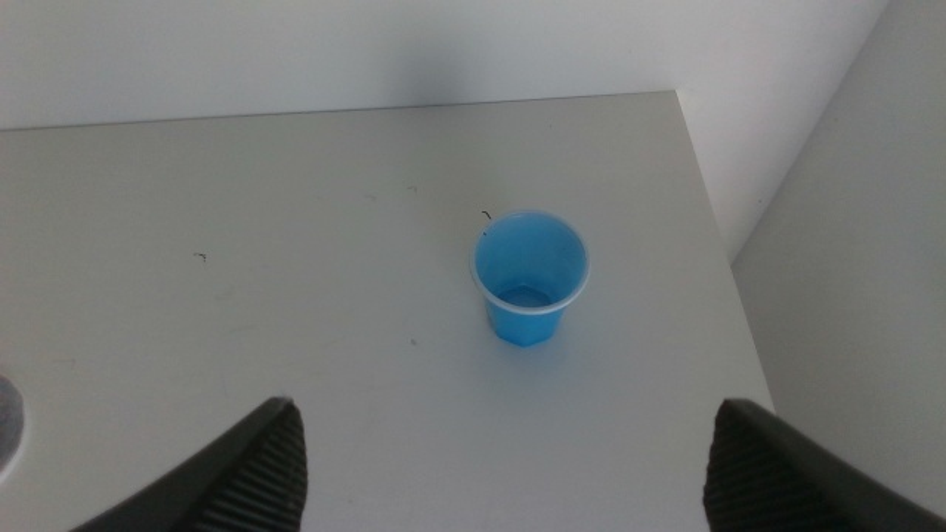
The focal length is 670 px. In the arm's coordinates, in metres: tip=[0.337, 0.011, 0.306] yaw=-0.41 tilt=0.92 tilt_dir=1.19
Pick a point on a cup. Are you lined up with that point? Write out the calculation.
Cup: at (529, 274)
Where the gripper would land if it went straight down: below the image
Gap right in the image ~ 0.019 m
Gap up in the image ~ 0.208 m
Image right, in the arm's axes = (cos(yaw), sin(yaw)) = (cos(-0.41), sin(-0.41)) = (0.917, -0.399)
Image up, in the arm's axes = (-sin(yaw), cos(yaw)) = (0.399, 0.917)
Move = gap right * image right + gap up * image up = 0.019 * (0.917, -0.399) + 0.208 * (0.399, 0.917) = (0.100, 0.183) m
Target = tip + move = (0.337, 0.011) + (0.100, 0.183) = (0.437, 0.194) m
Distance to move = sqrt(0.100**2 + 0.183**2) = 0.209 m
Lined up (within 0.02 m)? 0.209 >= 0.02, so no
